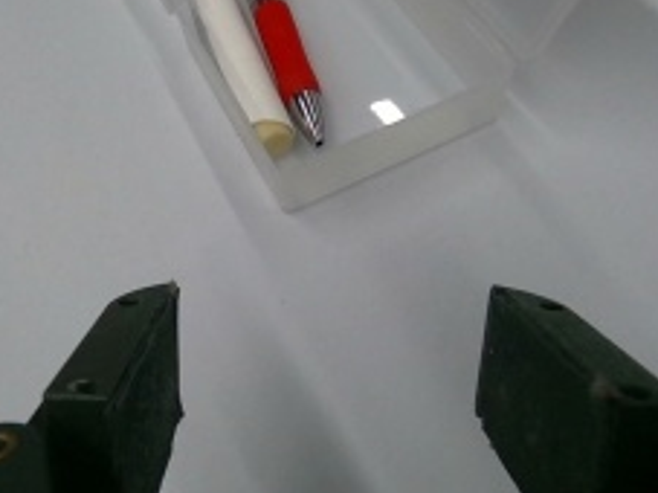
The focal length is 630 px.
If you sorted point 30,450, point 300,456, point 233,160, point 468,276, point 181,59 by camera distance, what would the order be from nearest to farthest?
point 30,450 → point 300,456 → point 468,276 → point 233,160 → point 181,59

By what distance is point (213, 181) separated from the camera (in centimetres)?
18.1

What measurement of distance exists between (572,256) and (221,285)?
9.0cm

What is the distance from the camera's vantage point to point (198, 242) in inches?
6.73

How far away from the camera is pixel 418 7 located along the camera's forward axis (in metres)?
0.211

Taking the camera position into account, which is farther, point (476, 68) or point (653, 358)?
point (476, 68)

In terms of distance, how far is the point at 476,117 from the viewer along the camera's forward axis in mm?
184

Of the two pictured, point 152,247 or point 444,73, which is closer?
point 152,247

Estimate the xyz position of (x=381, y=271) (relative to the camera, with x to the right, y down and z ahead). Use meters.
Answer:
(0.013, 0.007, 0.165)

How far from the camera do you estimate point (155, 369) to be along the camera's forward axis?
0.083m

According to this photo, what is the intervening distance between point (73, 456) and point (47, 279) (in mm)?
112

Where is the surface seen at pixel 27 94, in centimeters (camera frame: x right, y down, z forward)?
(-9.9, -5.0, 20.0)

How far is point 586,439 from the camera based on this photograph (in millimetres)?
74

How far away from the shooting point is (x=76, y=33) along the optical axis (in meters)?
0.213

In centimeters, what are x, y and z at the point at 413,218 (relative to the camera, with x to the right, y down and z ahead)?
(2.2, -0.7, 17.3)

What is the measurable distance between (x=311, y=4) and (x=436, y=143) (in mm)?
71

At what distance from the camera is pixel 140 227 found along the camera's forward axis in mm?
174

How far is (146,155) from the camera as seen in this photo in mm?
186

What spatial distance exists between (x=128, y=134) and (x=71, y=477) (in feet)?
0.463

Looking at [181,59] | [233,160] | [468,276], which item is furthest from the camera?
[181,59]

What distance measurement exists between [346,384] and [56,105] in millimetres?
129

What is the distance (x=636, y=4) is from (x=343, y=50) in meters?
0.091

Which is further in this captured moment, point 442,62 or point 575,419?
point 442,62
